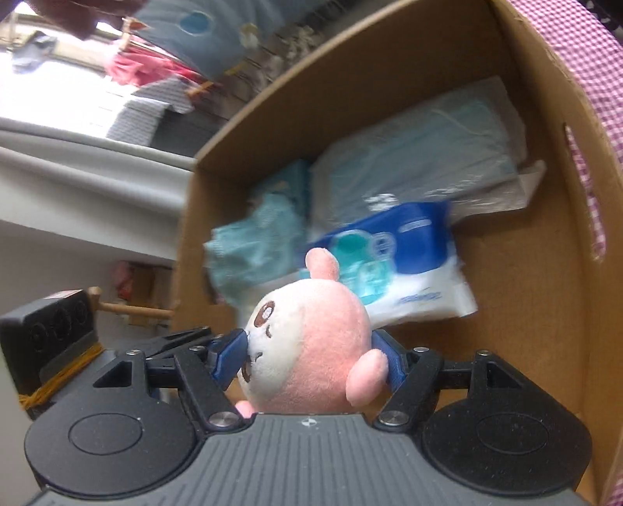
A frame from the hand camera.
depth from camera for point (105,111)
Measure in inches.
54.5 in
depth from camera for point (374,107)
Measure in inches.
9.2 in
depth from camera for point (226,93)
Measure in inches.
68.2 in
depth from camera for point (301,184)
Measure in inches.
11.6 in
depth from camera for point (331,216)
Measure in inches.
10.4 in
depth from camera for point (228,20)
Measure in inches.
45.5 in
